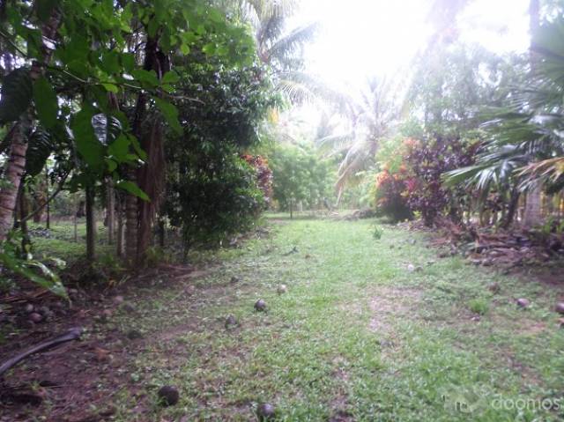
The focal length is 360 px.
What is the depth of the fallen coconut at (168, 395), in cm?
194.3
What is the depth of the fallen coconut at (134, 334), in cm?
279.5
